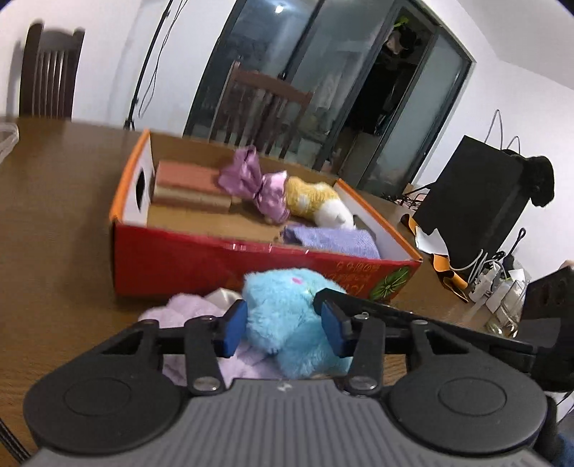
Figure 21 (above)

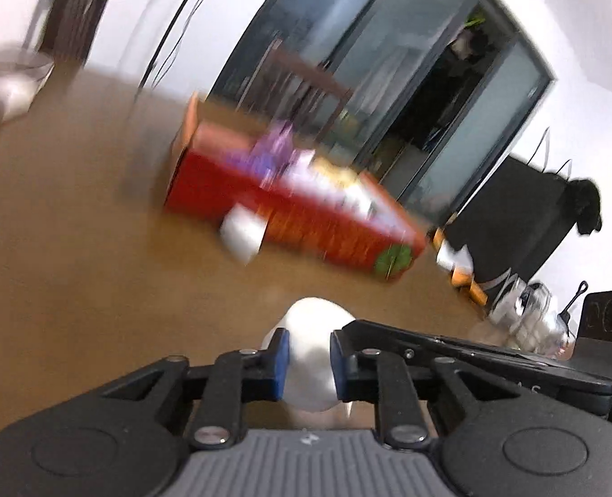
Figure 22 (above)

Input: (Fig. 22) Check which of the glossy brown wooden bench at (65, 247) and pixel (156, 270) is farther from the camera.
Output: pixel (156, 270)
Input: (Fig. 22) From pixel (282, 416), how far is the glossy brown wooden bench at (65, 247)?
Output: approx. 0.184 m
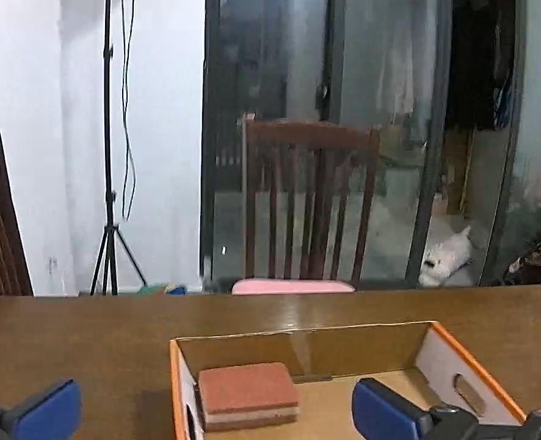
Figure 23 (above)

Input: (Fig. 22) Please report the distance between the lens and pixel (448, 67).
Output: approx. 2.527 m
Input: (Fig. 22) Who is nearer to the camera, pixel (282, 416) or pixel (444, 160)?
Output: pixel (282, 416)
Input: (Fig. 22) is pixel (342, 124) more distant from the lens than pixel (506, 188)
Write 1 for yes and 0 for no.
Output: 1
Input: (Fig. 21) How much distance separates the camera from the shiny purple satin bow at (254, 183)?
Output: approx. 0.332 m
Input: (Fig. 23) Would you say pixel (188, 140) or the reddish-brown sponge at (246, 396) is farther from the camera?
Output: pixel (188, 140)
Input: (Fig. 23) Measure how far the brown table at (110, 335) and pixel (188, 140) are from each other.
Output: approx. 1.418 m
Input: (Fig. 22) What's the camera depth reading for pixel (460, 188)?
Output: approx. 2.753 m
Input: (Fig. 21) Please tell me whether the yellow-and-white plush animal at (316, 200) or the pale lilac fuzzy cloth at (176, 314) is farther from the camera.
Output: the yellow-and-white plush animal
